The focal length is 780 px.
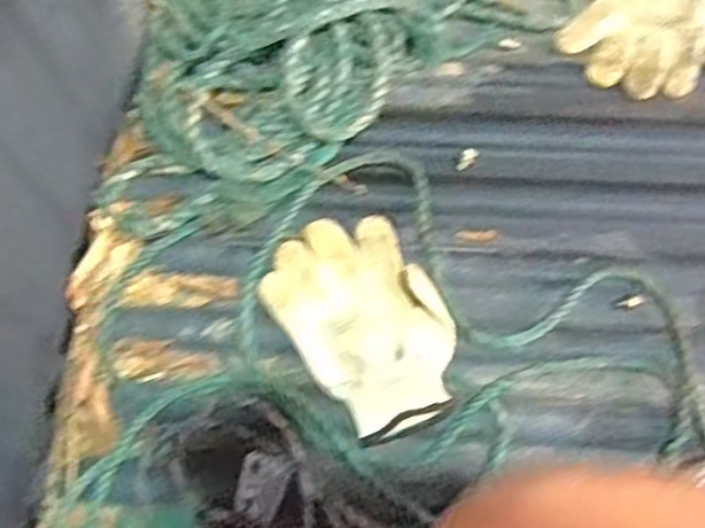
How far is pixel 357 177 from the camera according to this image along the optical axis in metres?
0.765

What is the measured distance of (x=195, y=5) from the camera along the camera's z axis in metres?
0.783

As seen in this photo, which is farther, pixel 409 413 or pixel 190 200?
pixel 190 200

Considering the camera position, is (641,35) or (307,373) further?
(641,35)

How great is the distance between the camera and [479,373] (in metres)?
0.706

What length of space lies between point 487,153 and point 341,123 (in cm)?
15.0

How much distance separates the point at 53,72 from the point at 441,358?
0.401 meters

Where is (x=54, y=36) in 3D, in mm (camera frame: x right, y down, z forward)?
(-223, -170, 583)

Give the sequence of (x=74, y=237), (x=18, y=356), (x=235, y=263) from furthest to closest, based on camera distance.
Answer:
(x=235, y=263) > (x=74, y=237) > (x=18, y=356)

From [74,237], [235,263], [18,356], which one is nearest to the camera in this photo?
[18,356]

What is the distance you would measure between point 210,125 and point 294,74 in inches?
3.88

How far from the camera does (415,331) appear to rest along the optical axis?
711mm

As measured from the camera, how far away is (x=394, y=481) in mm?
668

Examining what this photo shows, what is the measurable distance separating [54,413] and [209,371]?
140mm

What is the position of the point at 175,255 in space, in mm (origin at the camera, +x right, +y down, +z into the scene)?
(-172, -8, 754)

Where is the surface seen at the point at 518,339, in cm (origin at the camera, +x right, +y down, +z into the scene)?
(15.3, 7.0, 71.7)

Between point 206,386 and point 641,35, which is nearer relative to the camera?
point 206,386

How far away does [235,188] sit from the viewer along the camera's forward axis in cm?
76.0

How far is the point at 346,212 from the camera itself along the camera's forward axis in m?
0.758

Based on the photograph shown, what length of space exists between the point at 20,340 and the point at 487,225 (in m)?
0.432

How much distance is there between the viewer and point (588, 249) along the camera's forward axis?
2.455ft

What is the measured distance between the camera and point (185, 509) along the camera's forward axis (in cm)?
66.8

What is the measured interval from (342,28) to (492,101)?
17.0 centimetres
